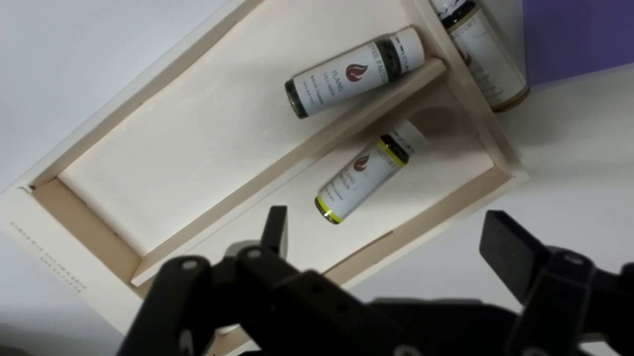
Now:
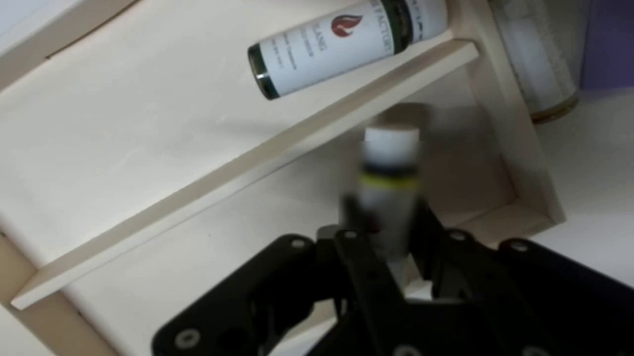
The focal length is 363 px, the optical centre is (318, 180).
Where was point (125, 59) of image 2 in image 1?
[194, 99]
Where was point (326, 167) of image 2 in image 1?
[346, 160]
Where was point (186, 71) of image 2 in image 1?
[238, 102]
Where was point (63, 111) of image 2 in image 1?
[154, 140]
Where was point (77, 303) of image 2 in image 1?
hidden
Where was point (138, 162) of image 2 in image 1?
[208, 171]
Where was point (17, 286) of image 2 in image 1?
[131, 271]
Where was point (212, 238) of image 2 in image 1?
hidden
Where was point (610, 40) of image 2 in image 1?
[550, 43]
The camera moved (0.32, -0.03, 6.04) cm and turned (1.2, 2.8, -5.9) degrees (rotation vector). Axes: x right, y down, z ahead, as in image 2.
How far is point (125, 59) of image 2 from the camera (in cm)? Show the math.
Match in image 1: (194, 99)
Lens distortion: small
With the camera's turn undone = (194, 99) rotated by (-1.2, -2.8, 5.9) degrees = (183, 92)
Shift in x = 183 - 125 = 58 px
Pixels from centre = 183 - 318 = -135 px
Depth = (focal length × move right - pixels from centre × move ahead) / shift = (363 × 0.32 - (-135) × 6.04) / 58 = (116.16 - (-815.4)) / 58 = 931.56 / 58 = 16.1 cm
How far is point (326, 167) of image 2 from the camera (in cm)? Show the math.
Match in image 1: (346, 160)
Lens distortion: small
With the camera's turn undone = (346, 160) rotated by (-1.2, -2.8, 5.9) degrees = (330, 170)
Shift in x = 330 - 326 = 4 px, too small to triangulate
Depth ≈ 17.6 cm
